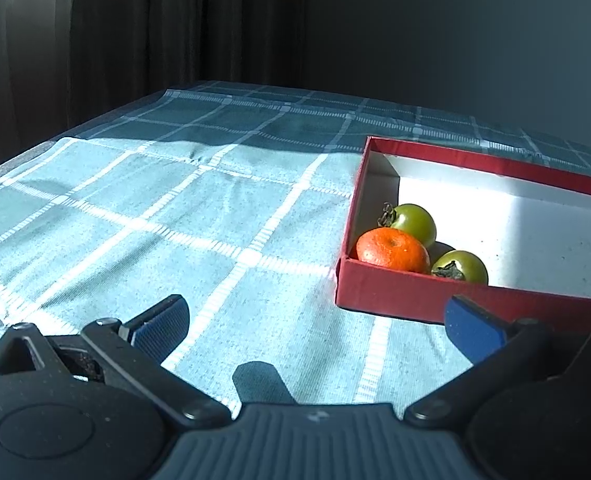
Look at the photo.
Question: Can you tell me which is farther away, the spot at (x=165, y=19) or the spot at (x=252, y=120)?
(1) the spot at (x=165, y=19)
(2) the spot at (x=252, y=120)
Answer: 1

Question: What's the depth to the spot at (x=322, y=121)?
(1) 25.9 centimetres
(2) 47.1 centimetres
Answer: 2

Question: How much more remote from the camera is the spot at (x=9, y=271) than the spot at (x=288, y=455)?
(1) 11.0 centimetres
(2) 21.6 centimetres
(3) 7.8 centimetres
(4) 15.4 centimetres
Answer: 4

